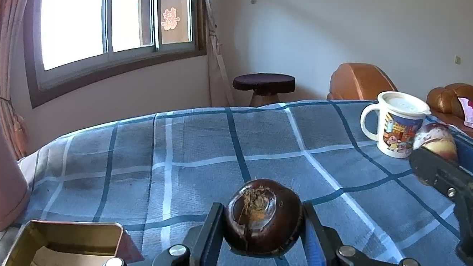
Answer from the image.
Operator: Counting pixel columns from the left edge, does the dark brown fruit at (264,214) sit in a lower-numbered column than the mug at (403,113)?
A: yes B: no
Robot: A: yes
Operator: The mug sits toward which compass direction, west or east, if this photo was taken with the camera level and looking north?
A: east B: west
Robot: A: east
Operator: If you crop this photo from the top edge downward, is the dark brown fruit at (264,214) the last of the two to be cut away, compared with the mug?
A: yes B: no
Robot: A: yes
